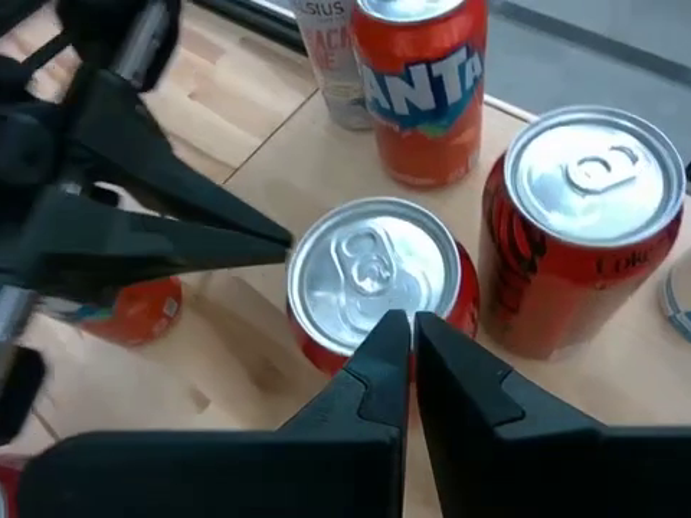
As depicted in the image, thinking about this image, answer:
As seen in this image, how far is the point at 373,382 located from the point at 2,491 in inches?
7.77

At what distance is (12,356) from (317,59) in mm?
218

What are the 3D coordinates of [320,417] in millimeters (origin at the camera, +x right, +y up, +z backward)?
(-3, -21, -61)

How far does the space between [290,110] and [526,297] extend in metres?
0.311

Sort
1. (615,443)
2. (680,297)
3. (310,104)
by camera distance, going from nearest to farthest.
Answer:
(615,443) → (680,297) → (310,104)

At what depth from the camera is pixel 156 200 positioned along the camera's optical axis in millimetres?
177

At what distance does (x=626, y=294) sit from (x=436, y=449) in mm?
111

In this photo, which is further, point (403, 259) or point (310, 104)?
point (310, 104)

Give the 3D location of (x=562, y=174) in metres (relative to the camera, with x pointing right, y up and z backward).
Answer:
(0.069, 0.027, -0.145)

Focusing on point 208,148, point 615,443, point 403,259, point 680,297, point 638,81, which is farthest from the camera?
point 638,81

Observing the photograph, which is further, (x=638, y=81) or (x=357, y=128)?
(x=638, y=81)

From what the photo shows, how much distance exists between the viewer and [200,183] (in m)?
0.166

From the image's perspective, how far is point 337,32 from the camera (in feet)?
0.839

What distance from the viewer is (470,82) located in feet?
0.729

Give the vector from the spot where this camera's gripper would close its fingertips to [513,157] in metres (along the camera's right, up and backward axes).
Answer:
(0.039, 0.052, -0.044)

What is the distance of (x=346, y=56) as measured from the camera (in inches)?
10.65

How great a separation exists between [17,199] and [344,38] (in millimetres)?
180

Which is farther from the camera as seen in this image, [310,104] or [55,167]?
[310,104]

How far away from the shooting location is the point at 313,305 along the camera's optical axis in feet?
0.472

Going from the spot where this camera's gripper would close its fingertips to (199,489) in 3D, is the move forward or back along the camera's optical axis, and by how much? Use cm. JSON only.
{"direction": "back", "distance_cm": 7.3}

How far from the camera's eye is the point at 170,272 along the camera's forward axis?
0.173 meters

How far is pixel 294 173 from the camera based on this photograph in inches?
12.86

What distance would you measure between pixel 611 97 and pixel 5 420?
159.4cm

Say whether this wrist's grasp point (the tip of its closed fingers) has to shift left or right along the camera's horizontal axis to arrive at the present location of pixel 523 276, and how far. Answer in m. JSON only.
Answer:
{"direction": "right", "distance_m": 0.043}

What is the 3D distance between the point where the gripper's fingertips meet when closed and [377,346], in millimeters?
27

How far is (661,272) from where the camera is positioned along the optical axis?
0.240 m

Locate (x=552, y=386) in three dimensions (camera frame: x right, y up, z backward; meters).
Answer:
(0.105, -0.065, -0.232)
